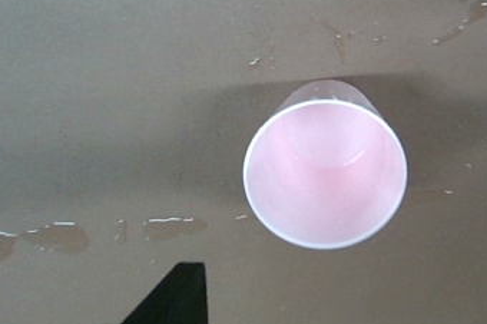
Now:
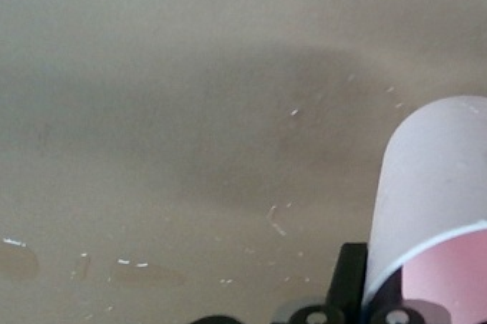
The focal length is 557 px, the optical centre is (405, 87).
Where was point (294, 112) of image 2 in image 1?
[254, 62]
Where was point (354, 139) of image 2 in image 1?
[310, 73]
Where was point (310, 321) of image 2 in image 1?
on the gripper
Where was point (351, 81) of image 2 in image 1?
[293, 24]
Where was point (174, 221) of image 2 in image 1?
[184, 176]
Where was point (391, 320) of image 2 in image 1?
on the gripper
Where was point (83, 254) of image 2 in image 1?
[120, 220]
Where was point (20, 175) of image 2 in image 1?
[54, 166]
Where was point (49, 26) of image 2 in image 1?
[43, 40]
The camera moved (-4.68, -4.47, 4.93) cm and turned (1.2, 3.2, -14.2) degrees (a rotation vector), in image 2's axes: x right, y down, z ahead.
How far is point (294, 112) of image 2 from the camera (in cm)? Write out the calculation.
Match in image 1: (254, 62)
Lens distortion: small
Corrected for the turn = (254, 62) rotated by (-1.2, -3.2, 14.2) degrees = (230, 33)
Shift in y = 33 − 112 = -79 px
Pixels from centre = 33 − 87 = -54 px
Depth = (focal length × move down − pixels from centre × move ahead) ÷ shift = (557 × (-4.47) − (-54) × 4.93) ÷ (-79) = (-2489.79 − (-266.22)) ÷ (-79) = -2223.57 ÷ (-79) = 28.1 cm
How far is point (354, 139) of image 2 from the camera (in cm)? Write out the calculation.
Match in image 1: (310, 73)
Lens distortion: small
Corrected for the turn = (310, 73) rotated by (-1.2, -3.2, 14.2) degrees = (283, 57)
Shift in y = 57 − 139 = -82 px
Pixels from centre = 57 − 87 = -30 px
Depth = (focal length × move down − pixels from centre × move ahead) ÷ shift = (557 × (-4.47) − (-30) × 4.93) ÷ (-82) = (-2489.79 − (-147.9)) ÷ (-82) = -2341.89 ÷ (-82) = 28.6 cm
